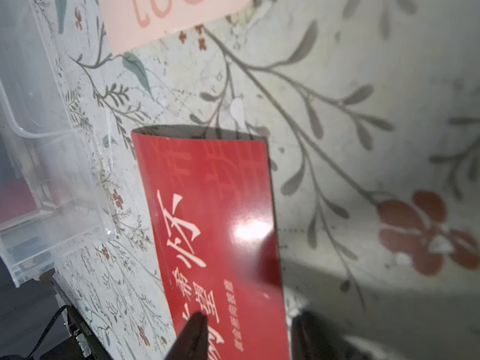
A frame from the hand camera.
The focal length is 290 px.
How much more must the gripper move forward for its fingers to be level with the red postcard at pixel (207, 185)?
0.033 meters
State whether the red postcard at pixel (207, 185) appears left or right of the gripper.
left
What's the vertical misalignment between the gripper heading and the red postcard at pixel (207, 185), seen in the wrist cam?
up: 0.033 meters
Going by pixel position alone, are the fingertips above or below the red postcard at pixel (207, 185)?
below
